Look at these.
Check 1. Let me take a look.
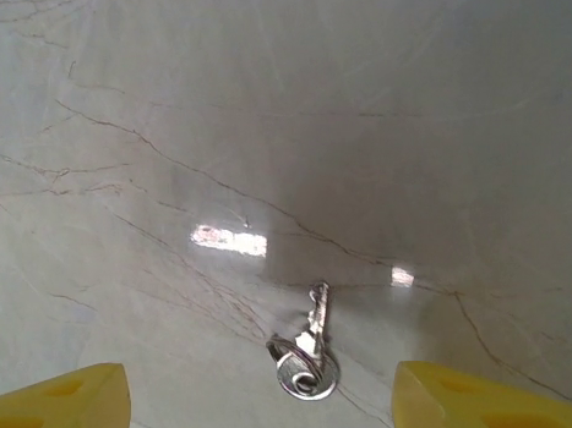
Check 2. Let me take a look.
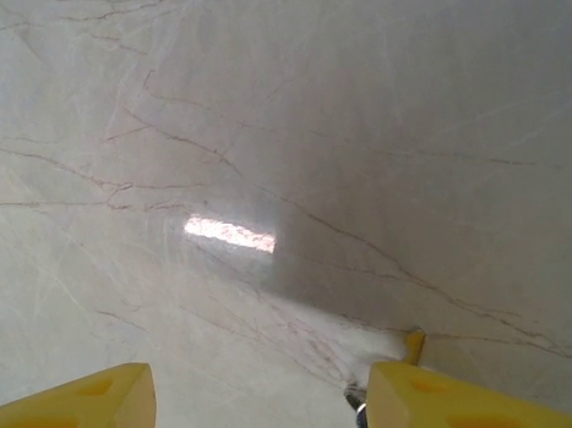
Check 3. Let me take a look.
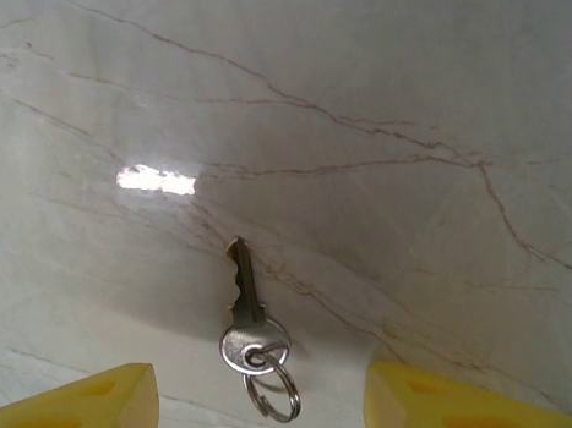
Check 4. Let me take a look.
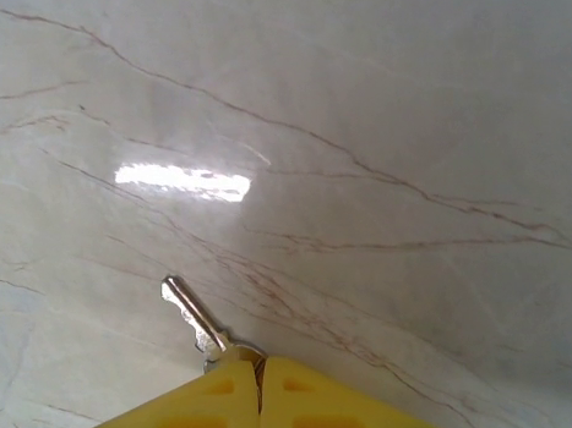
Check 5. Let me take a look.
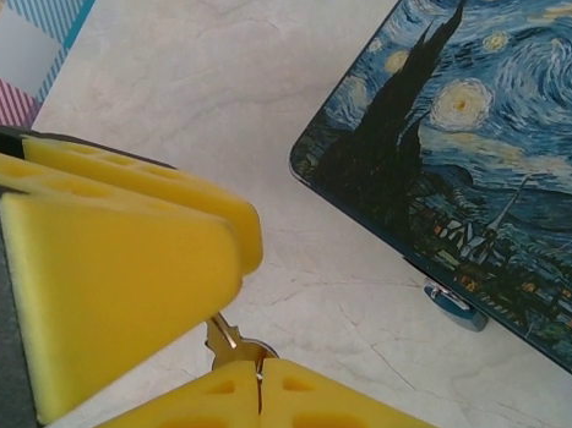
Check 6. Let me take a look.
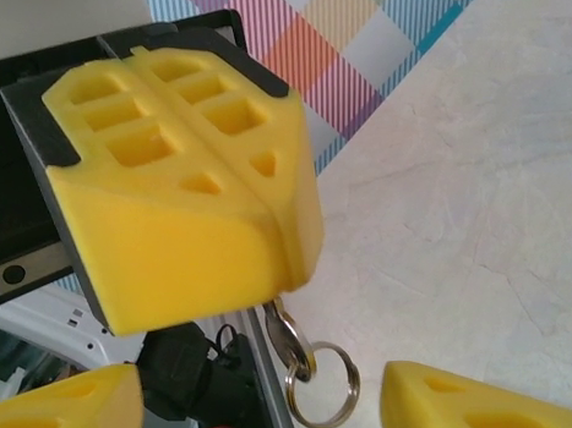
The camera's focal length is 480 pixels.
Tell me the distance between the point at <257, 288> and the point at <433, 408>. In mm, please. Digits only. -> 31
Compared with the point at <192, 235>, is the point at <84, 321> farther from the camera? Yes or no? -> Yes.
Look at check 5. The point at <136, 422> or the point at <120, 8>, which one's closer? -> point at <136, 422>
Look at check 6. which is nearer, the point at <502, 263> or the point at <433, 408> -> point at <433, 408>
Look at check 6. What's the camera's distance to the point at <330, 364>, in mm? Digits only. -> 477
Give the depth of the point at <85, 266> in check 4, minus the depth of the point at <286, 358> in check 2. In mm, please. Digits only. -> -23
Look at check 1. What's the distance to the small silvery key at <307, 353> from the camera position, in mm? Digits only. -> 113
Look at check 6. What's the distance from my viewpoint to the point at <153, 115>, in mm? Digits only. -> 88
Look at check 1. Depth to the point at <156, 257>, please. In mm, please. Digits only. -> 123
